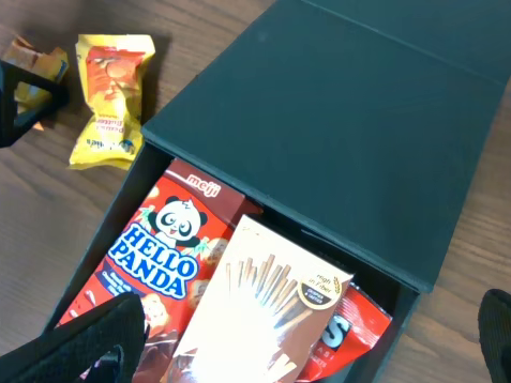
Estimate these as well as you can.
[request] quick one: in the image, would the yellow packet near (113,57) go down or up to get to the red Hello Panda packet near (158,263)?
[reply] Down.
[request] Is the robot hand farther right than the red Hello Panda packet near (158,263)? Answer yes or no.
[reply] Yes.
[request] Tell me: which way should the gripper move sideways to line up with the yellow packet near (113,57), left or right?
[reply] Left.
